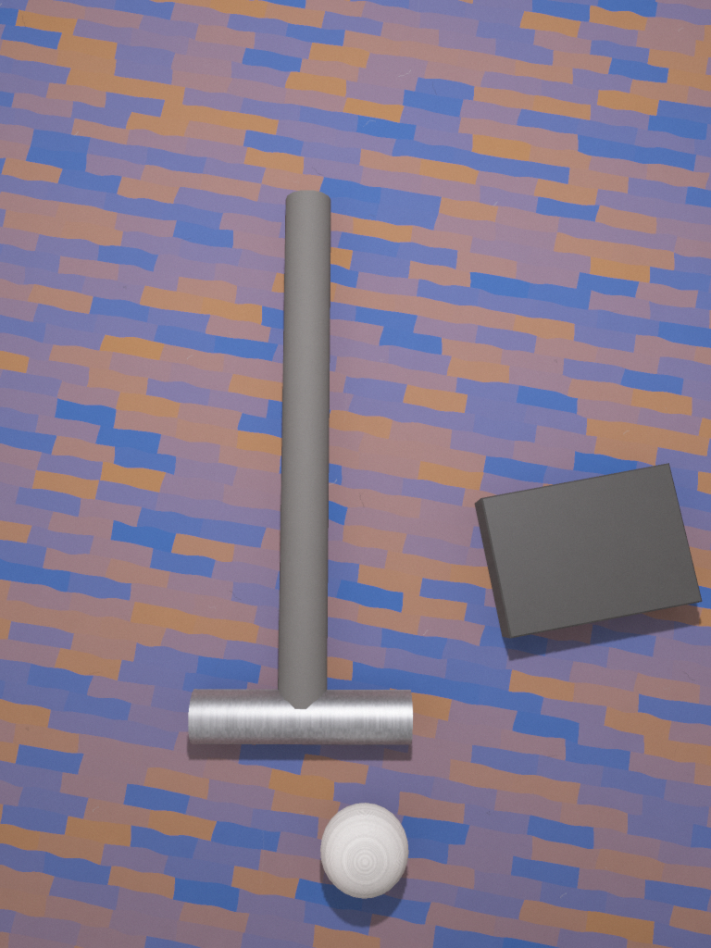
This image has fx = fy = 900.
Query: Ignore everything else; how wide is the ball near (364,850)? Use cm.
Result: 4.1
Query: Ignore everything else; how wide is the box near (587,551)? Use cm.
Result: 7.1
Query: how long is the thing, the box near (587,551)
Use cm.
Result: 10.1
